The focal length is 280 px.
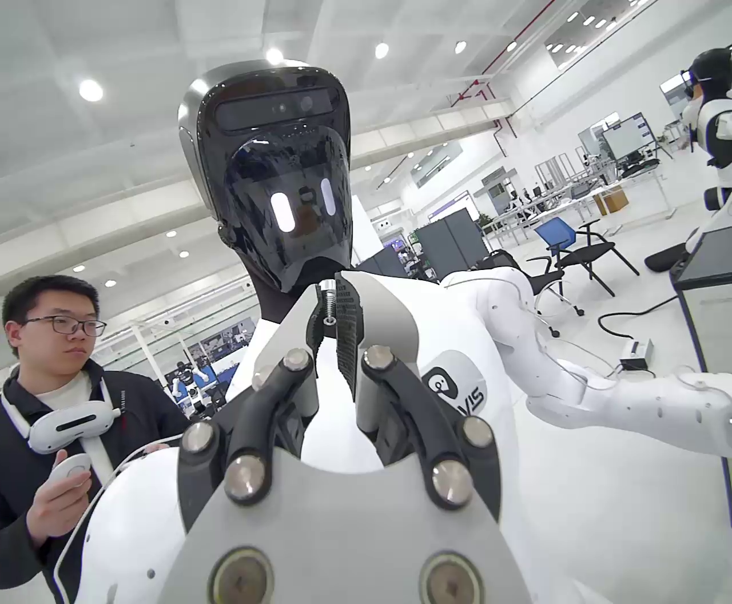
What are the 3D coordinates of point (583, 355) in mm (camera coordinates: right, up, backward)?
(1665, -440, -1852)

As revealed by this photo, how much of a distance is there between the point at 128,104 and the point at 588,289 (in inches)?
209.89

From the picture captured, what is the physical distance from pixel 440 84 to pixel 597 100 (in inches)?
106.61

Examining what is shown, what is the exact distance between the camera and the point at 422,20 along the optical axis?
11.904 feet

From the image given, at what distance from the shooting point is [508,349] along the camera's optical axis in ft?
1.370

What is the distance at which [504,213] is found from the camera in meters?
5.259

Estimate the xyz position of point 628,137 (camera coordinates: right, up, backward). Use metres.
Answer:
(3.870, 2.164, -3.382)

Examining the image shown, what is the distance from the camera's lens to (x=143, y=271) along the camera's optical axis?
529.3 cm

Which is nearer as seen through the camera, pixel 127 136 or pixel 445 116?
pixel 127 136

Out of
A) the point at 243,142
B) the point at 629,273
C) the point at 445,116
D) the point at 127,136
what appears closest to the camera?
the point at 243,142

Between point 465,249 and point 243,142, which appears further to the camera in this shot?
point 465,249

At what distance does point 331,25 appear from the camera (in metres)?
3.220

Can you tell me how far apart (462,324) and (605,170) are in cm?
513.7

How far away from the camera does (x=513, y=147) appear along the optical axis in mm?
5703

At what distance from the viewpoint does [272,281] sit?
31.2 centimetres

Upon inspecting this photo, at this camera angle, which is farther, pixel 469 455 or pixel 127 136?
pixel 127 136

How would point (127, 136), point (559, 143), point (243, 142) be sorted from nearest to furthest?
point (243, 142), point (127, 136), point (559, 143)

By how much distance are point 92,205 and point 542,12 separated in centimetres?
768.3

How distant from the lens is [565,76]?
14.502 ft

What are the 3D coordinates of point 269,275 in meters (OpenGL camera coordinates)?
(-0.091, 0.019, -0.306)

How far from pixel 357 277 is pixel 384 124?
6400 millimetres

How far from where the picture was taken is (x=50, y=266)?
3.572m

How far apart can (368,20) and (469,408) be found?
4.787 m
